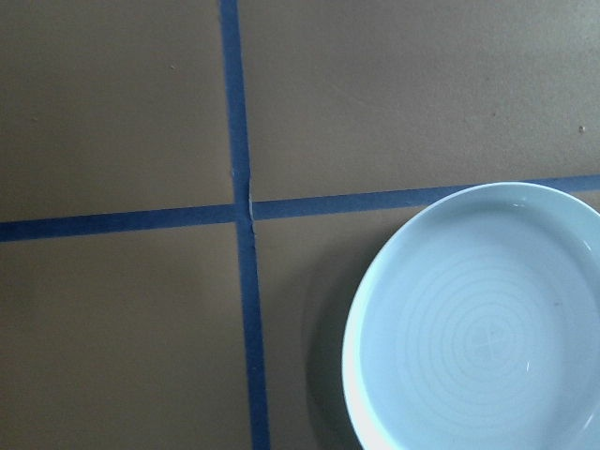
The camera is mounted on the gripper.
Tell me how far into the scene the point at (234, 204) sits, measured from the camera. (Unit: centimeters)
24.5
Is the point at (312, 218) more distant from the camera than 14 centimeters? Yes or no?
yes
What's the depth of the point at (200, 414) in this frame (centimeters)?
24.3
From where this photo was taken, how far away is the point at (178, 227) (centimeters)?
24.1
